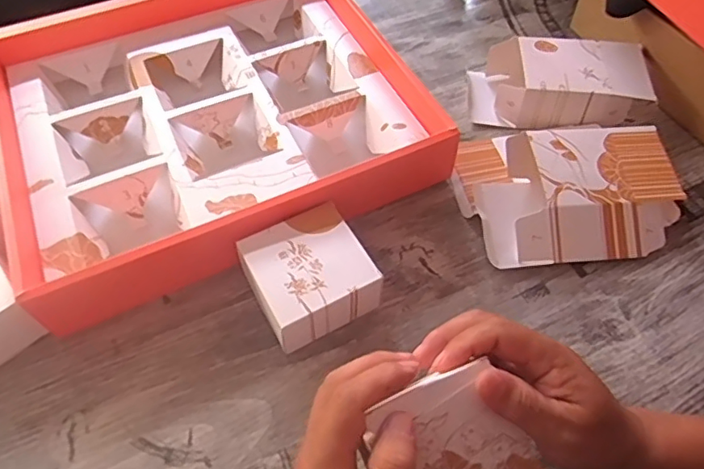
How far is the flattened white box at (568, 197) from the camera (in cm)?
52.4
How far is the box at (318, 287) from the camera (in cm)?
45.3
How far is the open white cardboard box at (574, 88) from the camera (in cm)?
60.2
